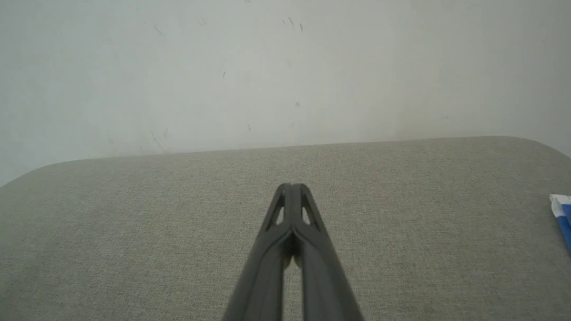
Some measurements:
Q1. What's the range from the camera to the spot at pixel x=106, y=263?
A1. Its depth is about 273mm.

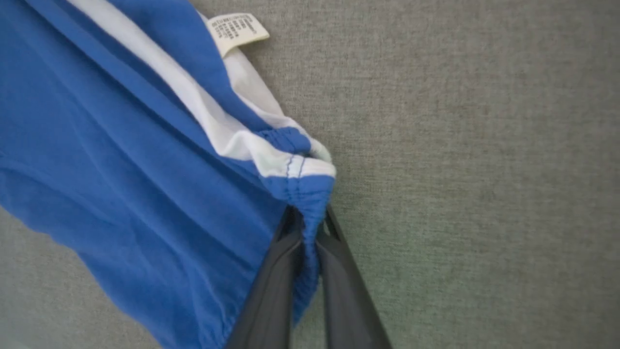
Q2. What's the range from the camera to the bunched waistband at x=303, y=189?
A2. Its depth is about 84mm.

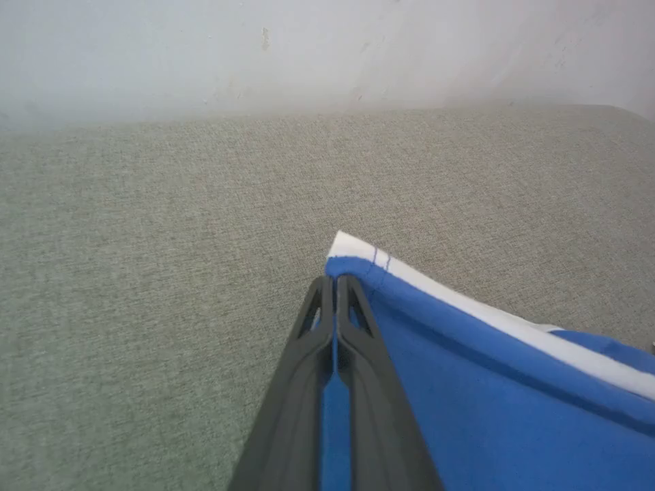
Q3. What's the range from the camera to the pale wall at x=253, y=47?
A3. Its depth is about 311mm.

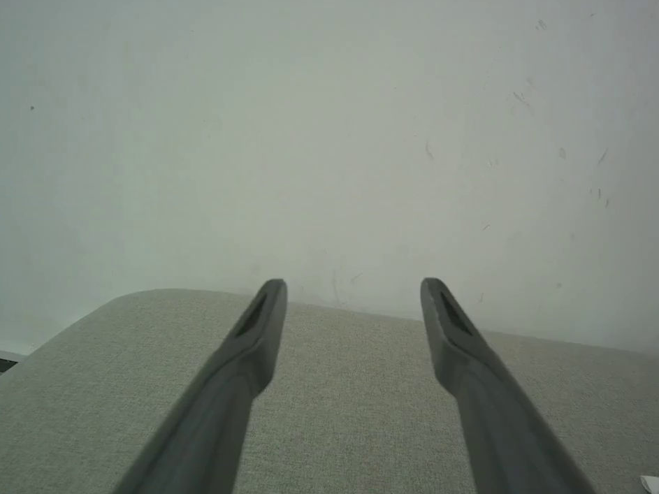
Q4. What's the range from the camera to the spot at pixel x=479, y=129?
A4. Its depth is about 496mm.

